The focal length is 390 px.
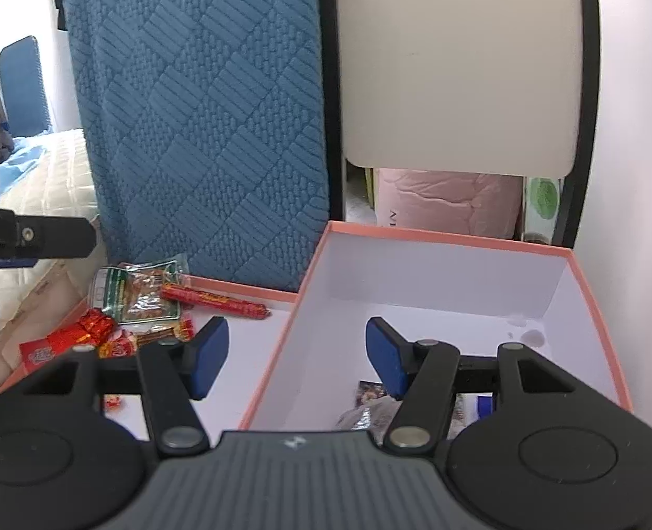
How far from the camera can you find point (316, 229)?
1.413ft

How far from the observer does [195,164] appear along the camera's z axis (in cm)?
42.4

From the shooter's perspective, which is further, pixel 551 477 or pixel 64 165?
pixel 64 165

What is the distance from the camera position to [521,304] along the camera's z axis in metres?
0.42

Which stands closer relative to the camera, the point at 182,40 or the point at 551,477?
the point at 551,477

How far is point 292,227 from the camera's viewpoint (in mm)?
435

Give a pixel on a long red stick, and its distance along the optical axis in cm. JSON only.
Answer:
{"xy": [213, 302], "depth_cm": 46.3}

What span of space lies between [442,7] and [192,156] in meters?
0.32

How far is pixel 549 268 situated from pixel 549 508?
410 millimetres

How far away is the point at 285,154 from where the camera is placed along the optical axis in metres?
0.39

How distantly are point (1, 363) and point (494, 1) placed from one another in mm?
697

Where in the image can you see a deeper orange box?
(600, 322)

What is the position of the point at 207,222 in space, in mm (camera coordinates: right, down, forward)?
(-147, -52, 465)

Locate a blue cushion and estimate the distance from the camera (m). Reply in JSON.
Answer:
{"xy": [208, 118], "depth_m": 0.390}

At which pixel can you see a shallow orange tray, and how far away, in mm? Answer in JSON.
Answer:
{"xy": [239, 297], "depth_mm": 491}

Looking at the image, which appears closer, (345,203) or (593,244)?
(345,203)

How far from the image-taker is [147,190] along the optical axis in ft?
1.50

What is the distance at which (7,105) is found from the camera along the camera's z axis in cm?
131.6

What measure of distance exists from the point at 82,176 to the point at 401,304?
20.57 inches

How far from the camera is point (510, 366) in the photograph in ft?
0.27

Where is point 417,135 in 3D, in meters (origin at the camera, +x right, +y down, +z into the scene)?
(0.102, -0.140, 0.400)
